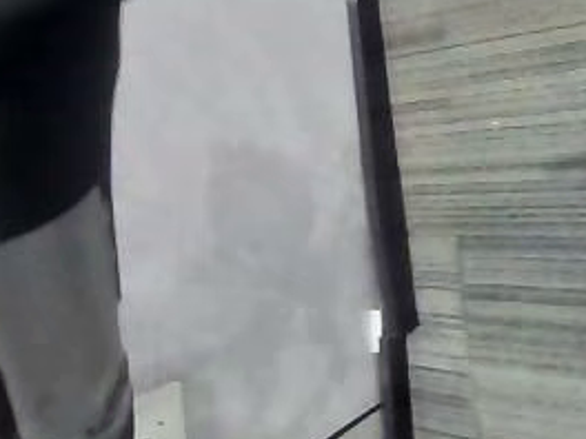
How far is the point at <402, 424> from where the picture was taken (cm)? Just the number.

76

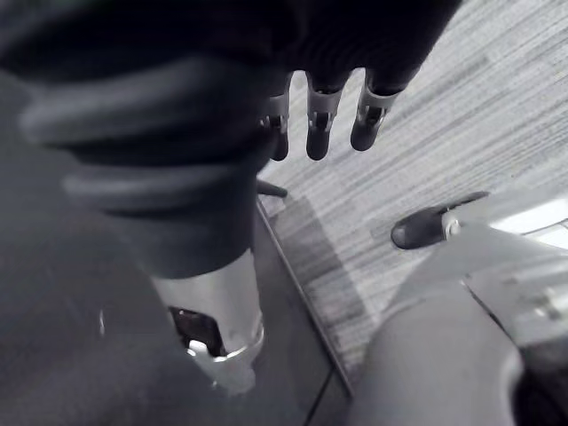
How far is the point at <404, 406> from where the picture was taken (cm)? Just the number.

8

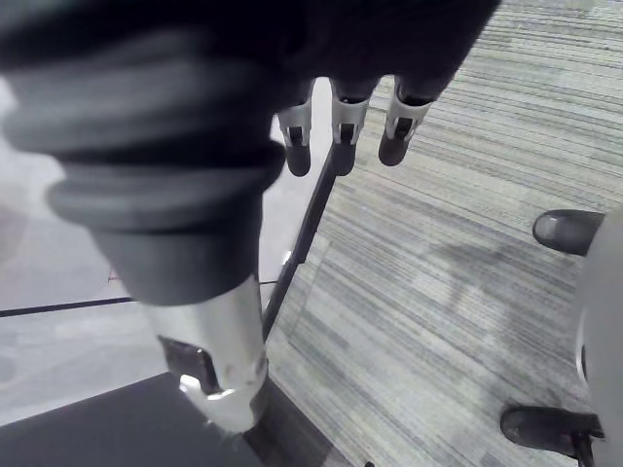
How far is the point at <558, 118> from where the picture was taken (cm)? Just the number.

50

